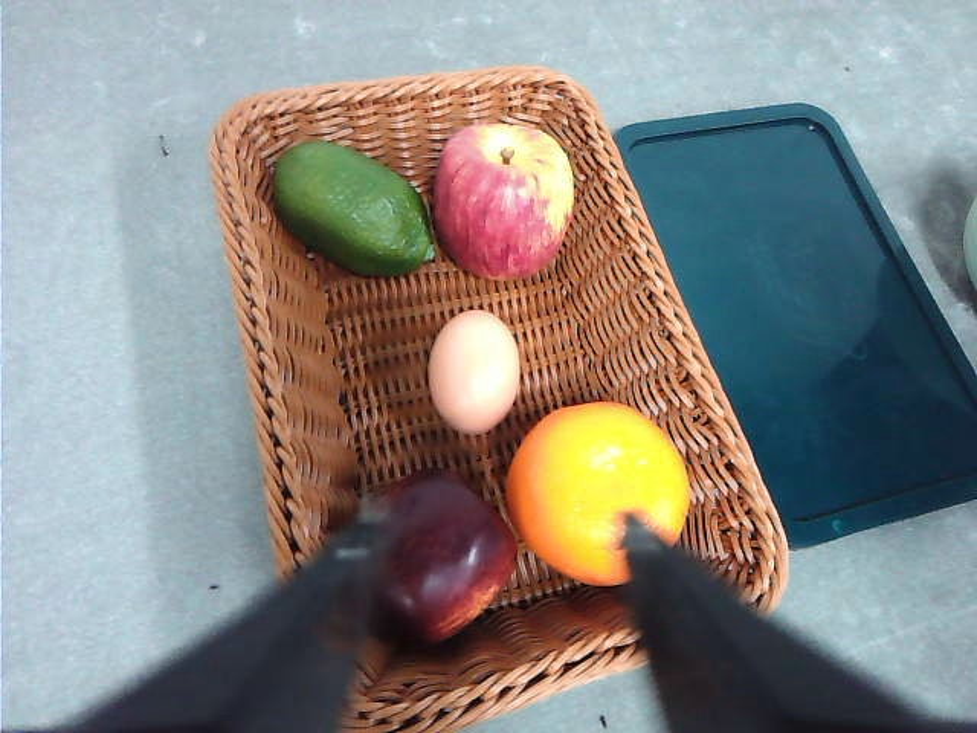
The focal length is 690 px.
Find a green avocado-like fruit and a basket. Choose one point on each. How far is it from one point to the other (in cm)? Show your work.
Green avocado-like fruit: pixel (351, 209), depth ≈ 32.8 cm
Basket: pixel (338, 342), depth ≈ 35.3 cm
Difference in the image plane ≈ 6.3 cm
Depth difference = 35.3 - 32.8 = 2.5 cm
Distance = sqrt(difference in the image plane^2 + depth difference^2) = sqrt(6.3^2 + 2.5^2) = 6.8 cm
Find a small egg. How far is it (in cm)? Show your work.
Pixel: (473, 365)
Opposite edges: (473, 310), (473, 432)
Apparent size = 432 - 310 = 122 px
Actual size ≈ 5.8 cm
Distance = focal length * actual size / apparent size = 690 * 5.8 / 122 = 32.8 cm
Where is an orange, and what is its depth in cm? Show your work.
Pixel: (596, 464)
Opposite edges: (527, 546), (665, 435)
Apparent size = sqrt((665 - 527)^2 + (546 - 435)^2) = 177 px
Actual size ≈ 7.4 cm
Distance = focal length * actual size / apparent size = 690 * 7.4 / 177 = 28.8 cm
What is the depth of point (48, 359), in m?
0.342
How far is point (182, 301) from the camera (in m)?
0.364
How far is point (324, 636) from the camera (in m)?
0.095
